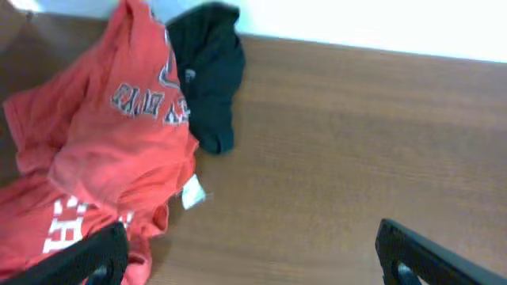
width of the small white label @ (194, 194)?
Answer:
1.2 inches
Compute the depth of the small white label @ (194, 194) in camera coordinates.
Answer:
14.4 inches
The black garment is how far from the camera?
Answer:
16.7 inches
